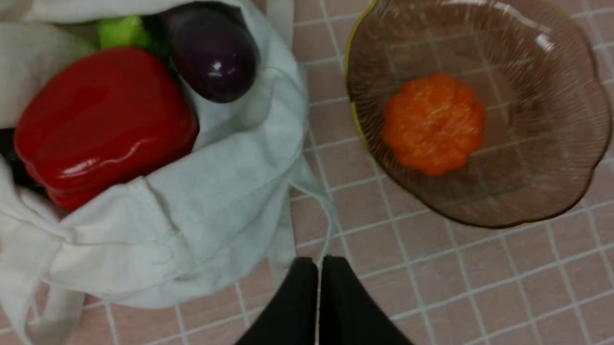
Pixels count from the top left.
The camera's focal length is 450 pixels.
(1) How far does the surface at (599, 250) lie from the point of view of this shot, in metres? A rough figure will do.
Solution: 0.42 m
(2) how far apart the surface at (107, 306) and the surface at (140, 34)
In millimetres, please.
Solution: 197 mm
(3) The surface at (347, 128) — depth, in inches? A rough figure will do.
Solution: 16 in
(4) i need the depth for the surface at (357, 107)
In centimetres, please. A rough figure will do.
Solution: 38 cm
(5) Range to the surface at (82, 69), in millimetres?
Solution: 236 mm
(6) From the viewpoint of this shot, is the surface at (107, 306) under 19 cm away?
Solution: no
